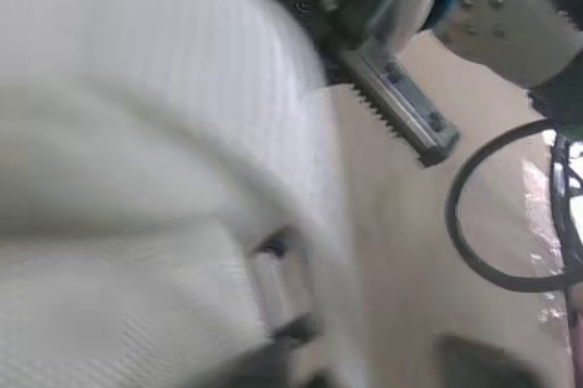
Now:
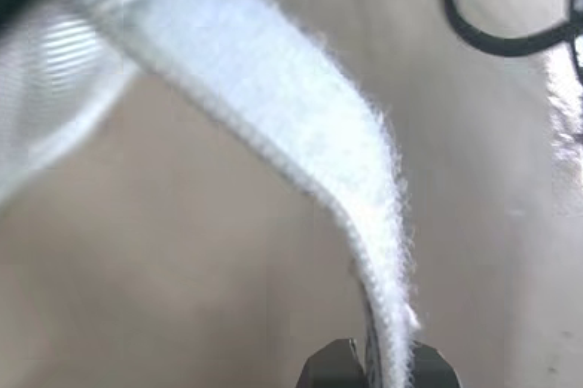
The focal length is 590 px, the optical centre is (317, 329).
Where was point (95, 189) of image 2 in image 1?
out of view
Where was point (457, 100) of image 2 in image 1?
[456, 284]
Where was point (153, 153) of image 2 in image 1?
out of view
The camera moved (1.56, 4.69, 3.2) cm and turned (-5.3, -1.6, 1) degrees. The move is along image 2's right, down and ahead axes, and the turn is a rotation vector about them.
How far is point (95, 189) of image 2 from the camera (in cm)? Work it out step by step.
Match in image 1: out of view, so can't triangulate
Estimated depth ≈ 11.3 cm
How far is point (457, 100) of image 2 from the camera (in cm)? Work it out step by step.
Match in image 1: (456, 284)
Lens distortion: small
With the camera's turn undone = (456, 284) rotated by (5.3, 1.6, -1) degrees = (474, 225)
Disparity in y = 225 - 100 = 125 px
Pixels from centre = 225 - 329 = -104 px
Depth = (focal length * move down - pixels from centre * move ahead) / disparity = (590 * 4.69 - (-104) * 3.2) / 125 = (2767.1 - (-332.8)) / 125 = 3099.9 / 125 = 24.8 cm
